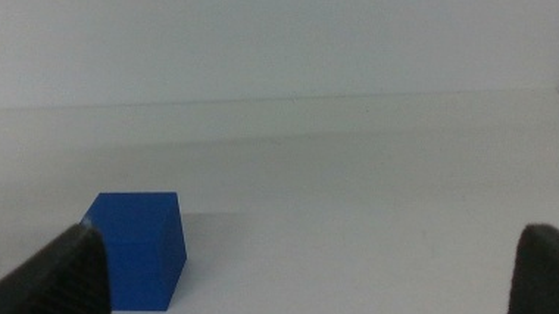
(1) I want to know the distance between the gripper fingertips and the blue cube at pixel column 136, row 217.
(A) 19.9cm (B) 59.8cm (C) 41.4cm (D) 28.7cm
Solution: D
